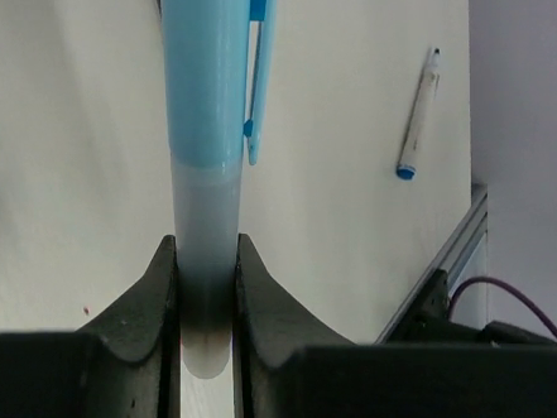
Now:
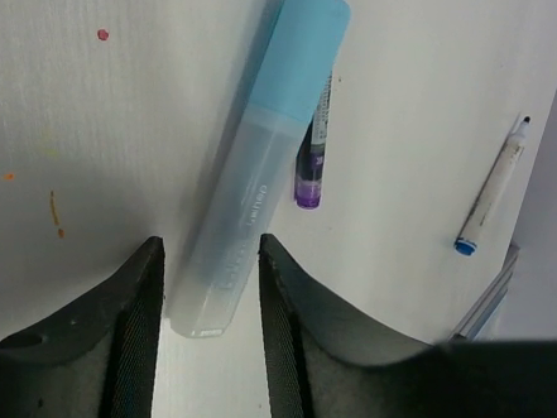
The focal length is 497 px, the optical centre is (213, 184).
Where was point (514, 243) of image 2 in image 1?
[478, 179]
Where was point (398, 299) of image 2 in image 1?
[344, 222]
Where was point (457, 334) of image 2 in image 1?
[436, 268]
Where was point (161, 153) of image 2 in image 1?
[40, 61]
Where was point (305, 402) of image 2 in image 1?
on the gripper
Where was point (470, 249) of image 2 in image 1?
[410, 173]
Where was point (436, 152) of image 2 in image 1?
[337, 78]
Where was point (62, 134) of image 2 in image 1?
out of view
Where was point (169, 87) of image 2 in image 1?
[34, 8]
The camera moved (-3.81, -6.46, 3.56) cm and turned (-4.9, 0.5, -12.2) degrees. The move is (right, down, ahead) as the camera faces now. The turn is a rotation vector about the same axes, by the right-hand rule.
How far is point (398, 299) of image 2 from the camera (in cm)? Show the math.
Same point in image 1: (344, 222)
Lens distortion: small
With the camera's turn undone = (344, 222) rotated by (4.9, -0.5, 12.2) degrees = (332, 206)
Disparity in y = 206 - 299 = -93 px
Pixels from centre = 206 - 184 = 22 px
Depth = (focal length · move down - pixels from centre · move ahead) / disparity = (497 · (-6.46) - 22 · 3.56) / (-93) = (-3210.62 - 78.32) / (-93) = -3288.94 / (-93) = 35.4 cm
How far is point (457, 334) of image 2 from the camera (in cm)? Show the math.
Same point in image 1: (436, 268)
Lens distortion: small
With the camera's turn undone = (436, 268) rotated by (4.9, -0.5, 12.2) degrees = (410, 269)
Disparity in y = 269 - 334 = -65 px
Pixels from centre = 269 - 184 = 85 px
Depth = (focal length · move down - pixels from centre · move ahead) / disparity = (497 · (-6.46) - 85 · 3.56) / (-65) = (-3210.62 - 302.6) / (-65) = -3513.22 / (-65) = 54.0 cm
